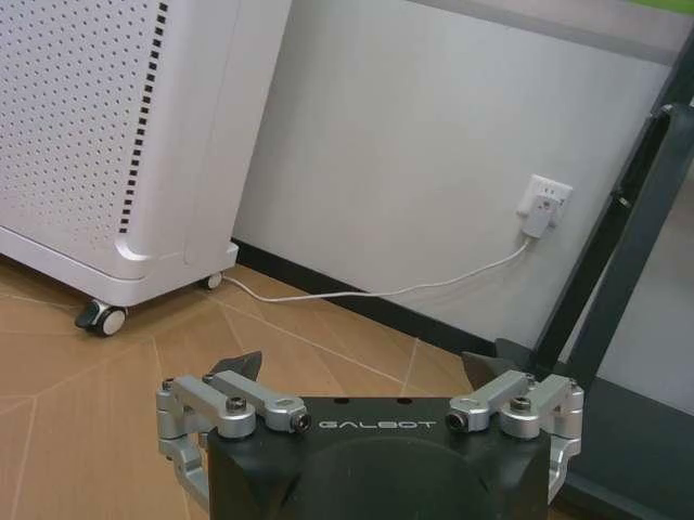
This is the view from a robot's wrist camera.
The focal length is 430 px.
1. In three-dimensional space, how far apart are point (461,65) and point (621,108)? (Unit: inches)
Looks like 12.6 inches.
2. Need depth of point (389,254) from the camera. (Unit: inches)
Its depth is about 39.2 inches.
3. Find which of point (146,378) and point (461,65) lies farther from the camera.
Point (461,65), by depth.
4. point (535,195) further than 80 inches from cam
Return a boolean.
False
5. Compute the depth of point (206,358) in camera coordinates. (Unit: inches)
Roughly 26.5 inches from the viewpoint.
6. is the camera less than 80 inches away from point (621,108)
Return a boolean.
True
7. What's the distance from my viewpoint to point (235,250)? (Unit: inches)
I'd say 35.7 inches.
